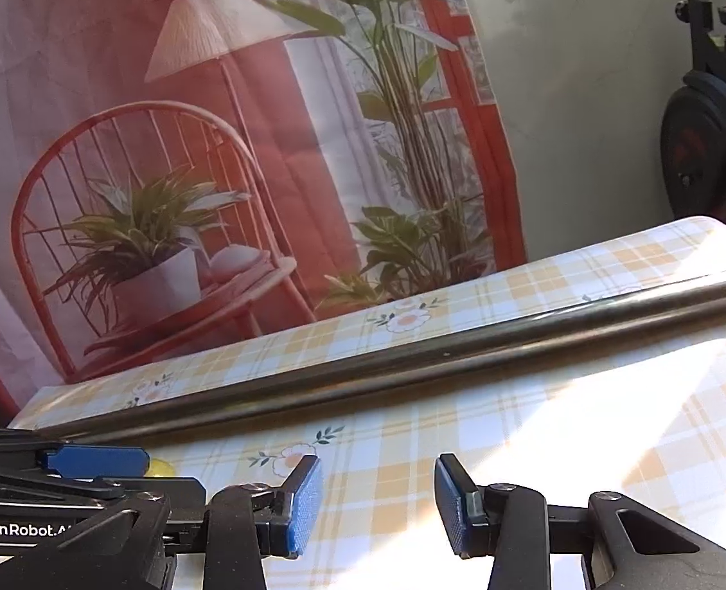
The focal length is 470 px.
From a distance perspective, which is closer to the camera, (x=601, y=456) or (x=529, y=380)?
(x=601, y=456)

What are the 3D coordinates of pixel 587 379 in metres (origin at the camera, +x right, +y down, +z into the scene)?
(0.137, 0.049, 0.268)

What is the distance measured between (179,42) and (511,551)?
2.472 ft

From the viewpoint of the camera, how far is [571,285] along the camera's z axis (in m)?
0.37

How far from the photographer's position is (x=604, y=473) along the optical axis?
0.670 ft

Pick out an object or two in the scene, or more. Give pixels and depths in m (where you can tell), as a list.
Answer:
- printed red curtain (143, 128): 0.628 m
- yellow citrus (162, 467)

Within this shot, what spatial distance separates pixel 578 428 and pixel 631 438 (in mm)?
32

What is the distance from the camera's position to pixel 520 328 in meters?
0.30

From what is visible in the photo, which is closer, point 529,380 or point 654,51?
point 529,380

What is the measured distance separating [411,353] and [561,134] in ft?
3.66

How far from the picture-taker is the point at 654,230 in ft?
1.37

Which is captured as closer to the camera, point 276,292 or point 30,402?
point 30,402

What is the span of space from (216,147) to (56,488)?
2.073 feet

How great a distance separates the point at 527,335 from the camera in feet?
0.96

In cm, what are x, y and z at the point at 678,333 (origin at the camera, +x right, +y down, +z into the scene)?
(20.9, 2.0, 26.9)

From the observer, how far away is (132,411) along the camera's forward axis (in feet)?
1.22

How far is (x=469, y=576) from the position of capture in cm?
18.3

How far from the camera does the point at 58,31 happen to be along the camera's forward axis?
1.711ft
